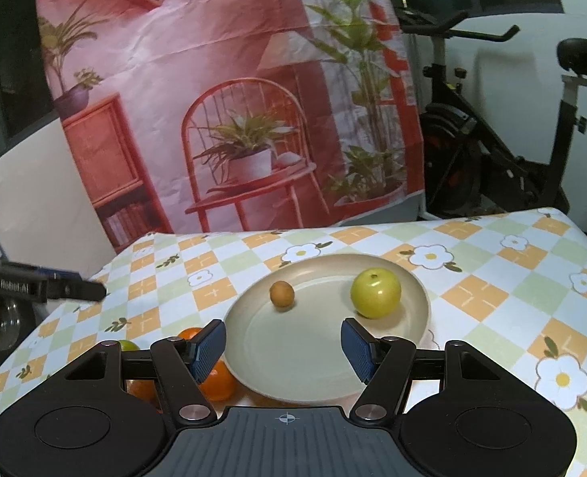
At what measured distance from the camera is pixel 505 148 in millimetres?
870

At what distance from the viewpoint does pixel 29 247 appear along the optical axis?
0.947 metres

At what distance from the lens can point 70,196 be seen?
38.46 inches

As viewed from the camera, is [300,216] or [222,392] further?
[300,216]

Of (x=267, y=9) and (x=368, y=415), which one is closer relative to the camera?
(x=368, y=415)

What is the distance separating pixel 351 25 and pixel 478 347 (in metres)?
1.100

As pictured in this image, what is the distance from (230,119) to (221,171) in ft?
0.556

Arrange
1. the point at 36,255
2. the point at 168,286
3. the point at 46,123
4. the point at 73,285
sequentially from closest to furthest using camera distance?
1. the point at 73,285
2. the point at 168,286
3. the point at 46,123
4. the point at 36,255

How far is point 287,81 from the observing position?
2.912 ft

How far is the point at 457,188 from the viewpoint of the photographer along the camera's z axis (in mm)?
1162

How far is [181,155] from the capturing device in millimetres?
851

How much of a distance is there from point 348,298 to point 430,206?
3.936 feet

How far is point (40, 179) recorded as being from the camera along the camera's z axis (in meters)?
0.897

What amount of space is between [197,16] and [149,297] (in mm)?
833

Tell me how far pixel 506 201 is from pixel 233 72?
109.1cm

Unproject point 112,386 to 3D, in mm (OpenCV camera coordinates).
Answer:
(-45, 36, 57)

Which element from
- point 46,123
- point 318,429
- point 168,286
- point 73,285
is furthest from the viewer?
point 46,123

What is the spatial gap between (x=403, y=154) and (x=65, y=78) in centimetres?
125.7

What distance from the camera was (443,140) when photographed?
3.650ft

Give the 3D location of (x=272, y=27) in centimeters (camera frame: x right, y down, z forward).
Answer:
(-6.1, -69.0, 79.7)

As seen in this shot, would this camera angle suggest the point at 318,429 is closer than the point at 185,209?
Yes

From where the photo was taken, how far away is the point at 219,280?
41.8 centimetres

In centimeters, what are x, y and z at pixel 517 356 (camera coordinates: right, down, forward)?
(18.8, 9.4, 18.2)
